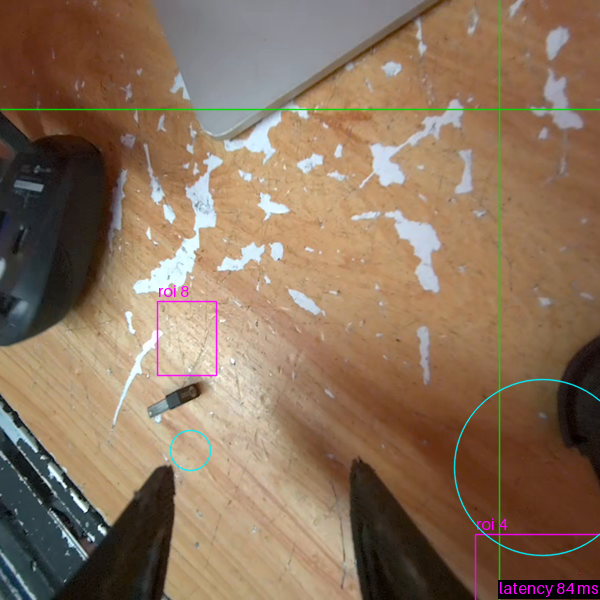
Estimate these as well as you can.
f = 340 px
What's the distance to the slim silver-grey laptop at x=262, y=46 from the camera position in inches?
5.4 inches.
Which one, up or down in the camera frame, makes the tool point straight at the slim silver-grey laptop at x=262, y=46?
Up.
